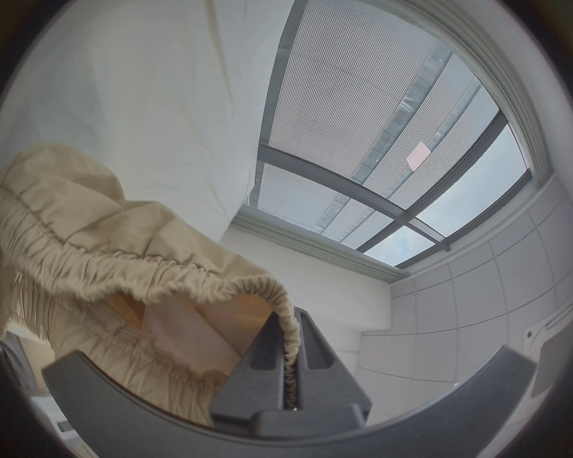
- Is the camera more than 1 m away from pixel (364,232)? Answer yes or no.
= Yes.
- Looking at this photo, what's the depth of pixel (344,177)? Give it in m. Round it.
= 1.3
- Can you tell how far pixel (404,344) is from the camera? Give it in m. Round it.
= 1.5
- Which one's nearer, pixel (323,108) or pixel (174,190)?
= pixel (174,190)
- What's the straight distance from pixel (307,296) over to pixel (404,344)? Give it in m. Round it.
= 1.6
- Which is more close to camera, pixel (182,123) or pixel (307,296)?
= pixel (182,123)
